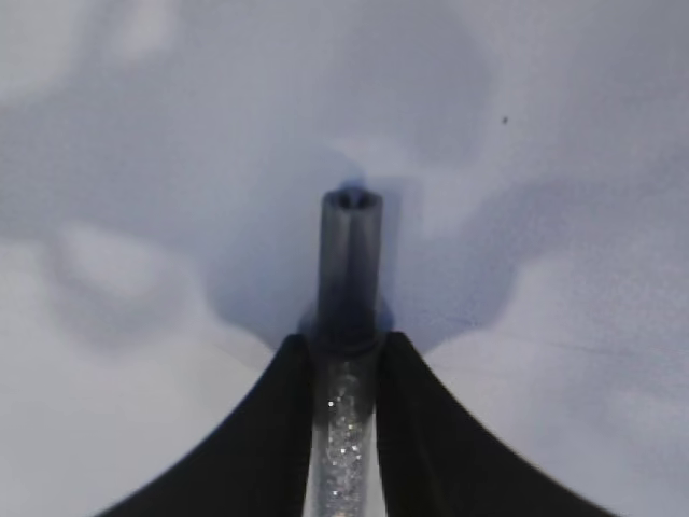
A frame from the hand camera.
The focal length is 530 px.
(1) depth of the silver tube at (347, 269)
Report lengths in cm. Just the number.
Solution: 10.3
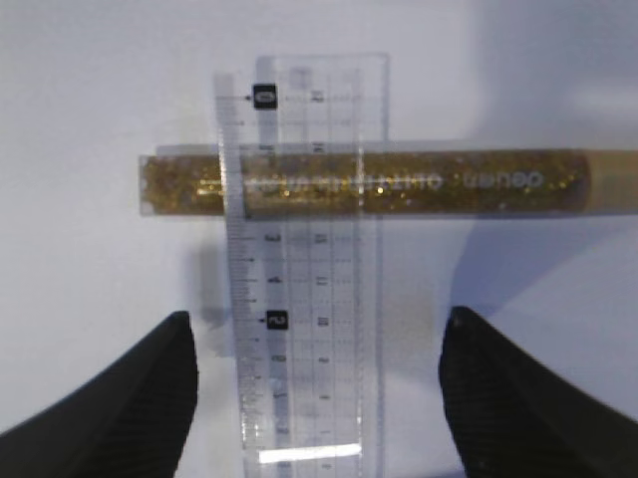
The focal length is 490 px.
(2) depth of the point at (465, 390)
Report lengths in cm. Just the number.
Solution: 10.3
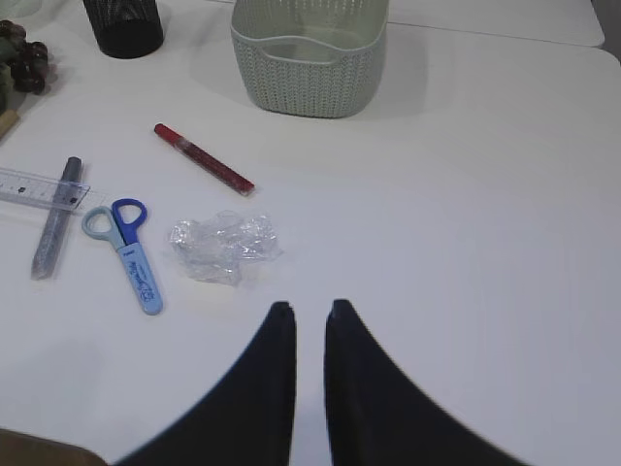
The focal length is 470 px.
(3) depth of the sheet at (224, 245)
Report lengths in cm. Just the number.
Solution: 41.3
